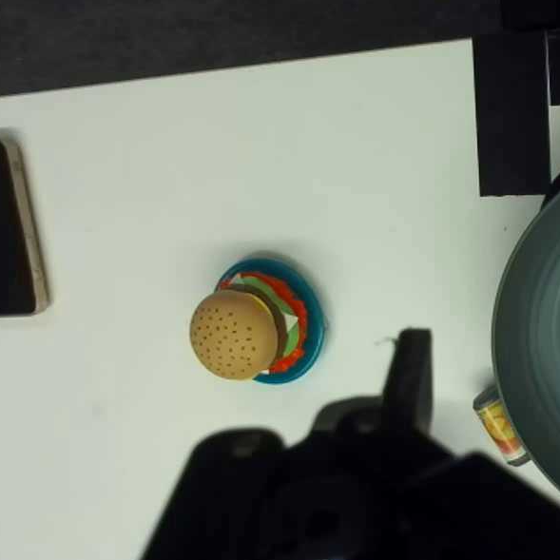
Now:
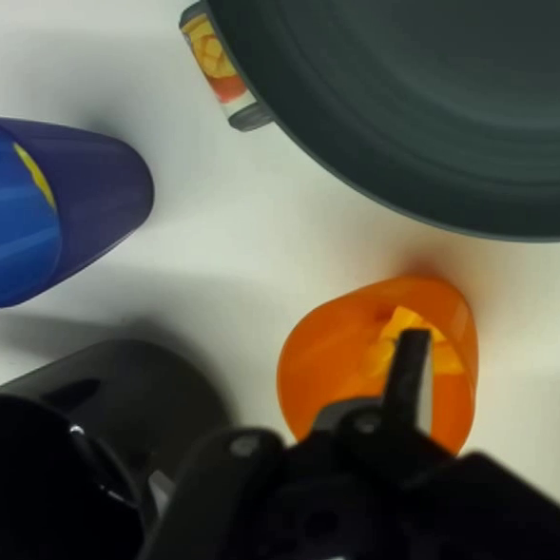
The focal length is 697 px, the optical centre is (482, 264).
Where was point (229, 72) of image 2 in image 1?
[510, 436]
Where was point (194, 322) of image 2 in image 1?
out of view
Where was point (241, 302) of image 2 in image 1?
out of view
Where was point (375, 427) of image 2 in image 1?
on the gripper
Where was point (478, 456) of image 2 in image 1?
on the gripper
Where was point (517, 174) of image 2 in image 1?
out of view
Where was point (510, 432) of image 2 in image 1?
out of view
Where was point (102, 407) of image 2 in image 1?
out of view
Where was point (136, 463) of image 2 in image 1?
out of view
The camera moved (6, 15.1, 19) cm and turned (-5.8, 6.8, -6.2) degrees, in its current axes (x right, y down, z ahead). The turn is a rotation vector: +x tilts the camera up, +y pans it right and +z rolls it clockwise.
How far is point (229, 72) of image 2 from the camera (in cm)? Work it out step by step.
Same point in image 1: (510, 436)
Lens distortion: small
Without the rotation = (510, 436) rotated by (5.8, -6.8, 6.2) degrees = (413, 361)
Disparity in y = 361 − 72 = 289 px
Pixels from centre = 361 − 264 = 97 px
Depth = (focal length × move down − pixels from centre × move ahead) / disparity = (697 × 15.1 − 97 × 19) / 289 = (10524.7 − 1843) / 289 = 8681.7 / 289 = 30.0 cm
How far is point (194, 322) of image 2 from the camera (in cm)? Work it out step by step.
Same point in image 1: out of view, so can't triangulate
Depth by eye ≈ 36.3 cm
